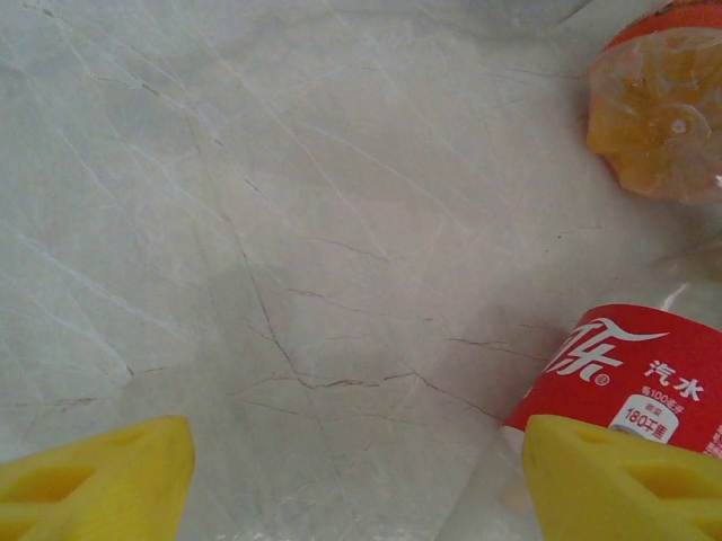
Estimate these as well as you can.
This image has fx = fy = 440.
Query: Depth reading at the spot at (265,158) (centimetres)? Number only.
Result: 13.2
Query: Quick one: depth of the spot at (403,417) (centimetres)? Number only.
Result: 13.7
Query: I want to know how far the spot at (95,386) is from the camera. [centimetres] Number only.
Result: 11.7
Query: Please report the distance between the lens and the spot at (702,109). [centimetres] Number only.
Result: 12.4
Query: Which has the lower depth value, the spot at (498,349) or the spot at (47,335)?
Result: spot at (47,335)
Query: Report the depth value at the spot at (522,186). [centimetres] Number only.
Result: 15.3
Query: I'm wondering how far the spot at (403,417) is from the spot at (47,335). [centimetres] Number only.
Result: 10.2
